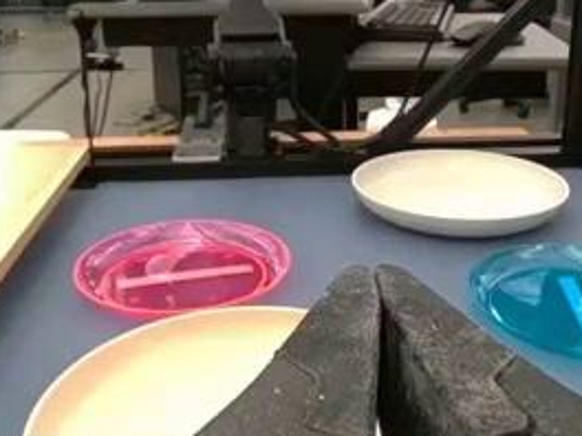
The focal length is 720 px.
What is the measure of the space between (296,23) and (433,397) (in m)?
1.023

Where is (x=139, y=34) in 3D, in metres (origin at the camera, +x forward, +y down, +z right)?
(1.093, -0.283, -0.232)

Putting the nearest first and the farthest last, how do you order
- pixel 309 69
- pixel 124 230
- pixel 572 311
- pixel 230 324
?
pixel 230 324 < pixel 572 311 < pixel 124 230 < pixel 309 69

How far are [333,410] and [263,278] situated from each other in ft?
1.526

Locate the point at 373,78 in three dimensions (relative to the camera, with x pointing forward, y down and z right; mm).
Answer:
(1057, -209, 124)

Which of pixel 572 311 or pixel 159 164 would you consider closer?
pixel 572 311

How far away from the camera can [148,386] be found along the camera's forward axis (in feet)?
1.275

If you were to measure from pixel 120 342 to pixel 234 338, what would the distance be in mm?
65

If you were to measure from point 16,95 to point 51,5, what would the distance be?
1.080 m

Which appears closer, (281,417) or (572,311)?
(281,417)

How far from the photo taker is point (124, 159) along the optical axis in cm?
76.8

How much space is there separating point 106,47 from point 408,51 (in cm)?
48.2

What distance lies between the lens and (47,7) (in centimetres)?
507.4

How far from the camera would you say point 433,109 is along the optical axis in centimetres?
74.4

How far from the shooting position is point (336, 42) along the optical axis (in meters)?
1.062

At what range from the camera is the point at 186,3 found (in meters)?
1.082

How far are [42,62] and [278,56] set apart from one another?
4779 mm

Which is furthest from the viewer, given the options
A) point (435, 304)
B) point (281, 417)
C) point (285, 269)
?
point (285, 269)

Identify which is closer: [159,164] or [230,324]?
[230,324]

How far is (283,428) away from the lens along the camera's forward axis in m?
0.062

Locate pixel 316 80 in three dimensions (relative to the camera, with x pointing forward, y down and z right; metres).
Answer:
(1.079, -0.210, 0.039)

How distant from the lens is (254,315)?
0.427 meters

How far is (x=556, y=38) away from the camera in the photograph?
1167mm
